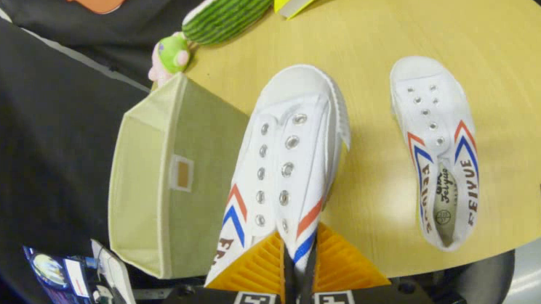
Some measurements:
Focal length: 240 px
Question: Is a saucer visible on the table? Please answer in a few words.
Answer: No, there is no saucer.

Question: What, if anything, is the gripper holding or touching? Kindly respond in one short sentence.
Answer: The gripper is holding a white shoe with red and blue chevron markings.

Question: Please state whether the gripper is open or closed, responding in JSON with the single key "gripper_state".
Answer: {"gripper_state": "closed"}

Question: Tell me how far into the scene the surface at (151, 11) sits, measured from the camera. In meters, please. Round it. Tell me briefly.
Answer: Estimated at 0.69 meters.

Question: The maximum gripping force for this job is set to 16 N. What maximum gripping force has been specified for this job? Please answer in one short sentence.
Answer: The specified maximum gripping force is 16 N.

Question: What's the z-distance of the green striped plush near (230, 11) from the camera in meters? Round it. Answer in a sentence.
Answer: I'd estimate 0.48 meters.

